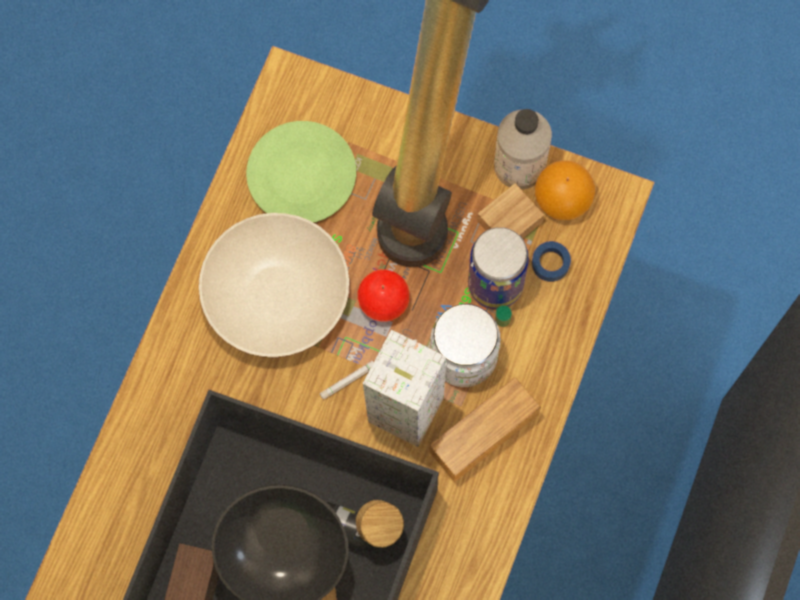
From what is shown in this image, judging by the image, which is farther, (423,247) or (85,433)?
(85,433)

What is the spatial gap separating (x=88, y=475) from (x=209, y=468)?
0.155 m

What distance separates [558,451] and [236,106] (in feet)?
2.998

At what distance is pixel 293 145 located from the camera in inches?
91.54

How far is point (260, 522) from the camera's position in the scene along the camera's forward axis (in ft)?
6.916

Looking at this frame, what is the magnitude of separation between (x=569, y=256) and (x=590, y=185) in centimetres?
9.7

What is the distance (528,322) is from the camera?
225.8 cm

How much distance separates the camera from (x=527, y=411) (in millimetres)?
2179

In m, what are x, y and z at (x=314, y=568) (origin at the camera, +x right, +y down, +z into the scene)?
(-0.105, 0.329, 2.112)

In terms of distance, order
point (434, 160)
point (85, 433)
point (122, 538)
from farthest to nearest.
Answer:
point (85, 433)
point (122, 538)
point (434, 160)

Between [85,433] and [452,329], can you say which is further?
[85,433]

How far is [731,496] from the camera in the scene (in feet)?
7.973

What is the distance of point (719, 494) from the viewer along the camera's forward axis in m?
2.601

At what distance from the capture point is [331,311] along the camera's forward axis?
224.0 cm

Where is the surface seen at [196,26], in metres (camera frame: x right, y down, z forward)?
(-0.401, -0.539, 3.403)

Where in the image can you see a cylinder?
(503, 316)

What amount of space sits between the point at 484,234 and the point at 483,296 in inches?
3.94

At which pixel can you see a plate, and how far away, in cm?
(301,170), 231.7 cm

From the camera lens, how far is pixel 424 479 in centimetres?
213.5
